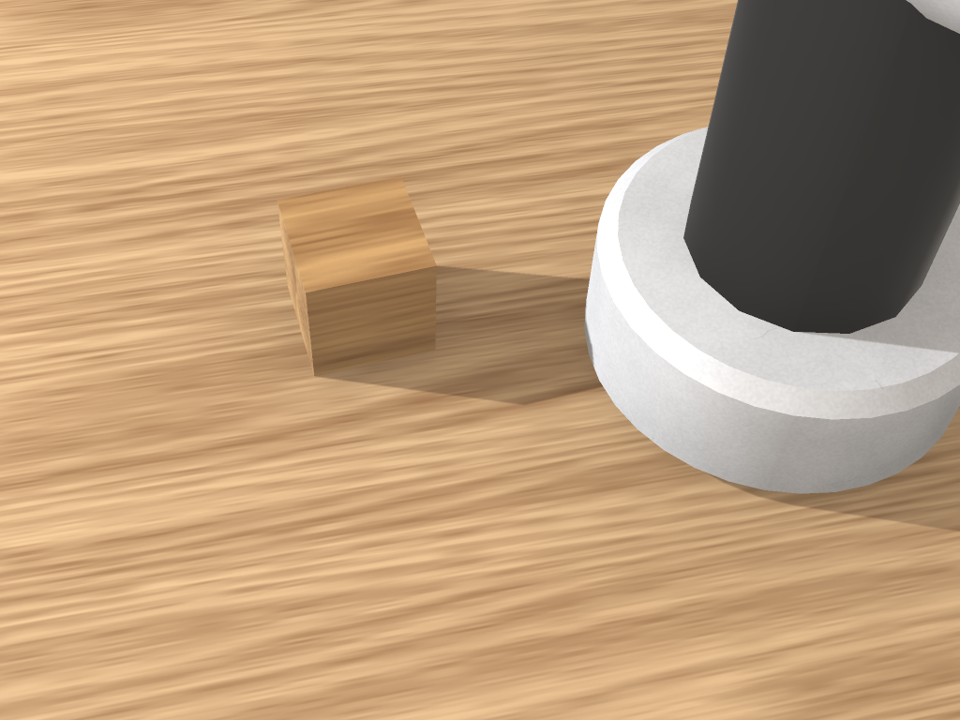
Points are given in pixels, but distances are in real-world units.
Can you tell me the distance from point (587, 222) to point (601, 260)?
53 mm

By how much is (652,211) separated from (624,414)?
4.5 cm

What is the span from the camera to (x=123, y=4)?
1.223 feet

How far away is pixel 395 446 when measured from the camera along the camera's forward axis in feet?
0.91

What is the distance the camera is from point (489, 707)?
9.51 inches

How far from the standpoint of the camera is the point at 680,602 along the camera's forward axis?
257 mm

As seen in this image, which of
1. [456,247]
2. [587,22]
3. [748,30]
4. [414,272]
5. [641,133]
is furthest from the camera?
[587,22]

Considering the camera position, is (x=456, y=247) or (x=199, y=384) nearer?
(x=199, y=384)

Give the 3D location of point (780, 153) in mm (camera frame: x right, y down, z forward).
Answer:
(54, -37, 228)

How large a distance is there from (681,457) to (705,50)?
149 millimetres

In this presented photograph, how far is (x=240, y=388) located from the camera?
0.29 metres

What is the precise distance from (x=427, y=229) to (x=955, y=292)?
0.416 ft

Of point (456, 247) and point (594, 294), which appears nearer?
point (594, 294)

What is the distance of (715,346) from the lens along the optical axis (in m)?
0.25

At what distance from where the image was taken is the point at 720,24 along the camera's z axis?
1.239 feet

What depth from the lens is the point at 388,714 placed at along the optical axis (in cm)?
24.0

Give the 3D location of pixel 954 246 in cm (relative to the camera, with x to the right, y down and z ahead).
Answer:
(10.3, -2.5, 27.4)

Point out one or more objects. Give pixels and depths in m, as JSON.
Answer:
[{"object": "block", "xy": [359, 275], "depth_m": 0.271}]
